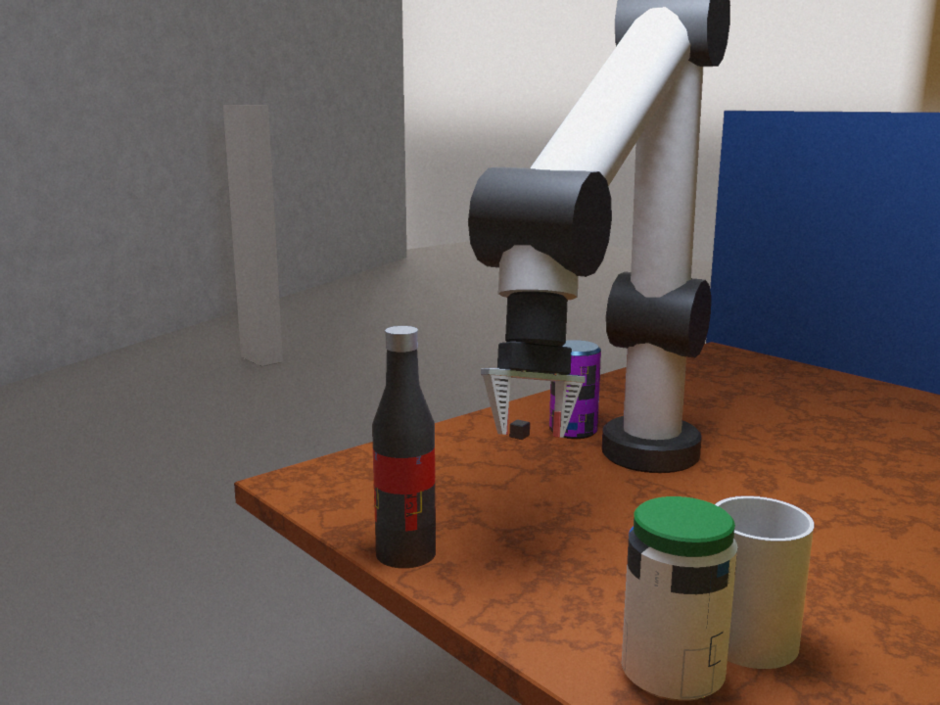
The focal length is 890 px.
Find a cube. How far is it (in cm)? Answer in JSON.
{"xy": [519, 429], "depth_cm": 118.4}
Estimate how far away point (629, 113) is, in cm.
86.1
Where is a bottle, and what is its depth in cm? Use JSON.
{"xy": [403, 459], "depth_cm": 82.9}
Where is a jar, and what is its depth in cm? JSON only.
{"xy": [679, 597], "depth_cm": 64.1}
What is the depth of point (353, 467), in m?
1.097
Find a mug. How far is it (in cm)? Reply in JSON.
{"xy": [768, 581], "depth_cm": 68.8}
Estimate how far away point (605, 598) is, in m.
0.809
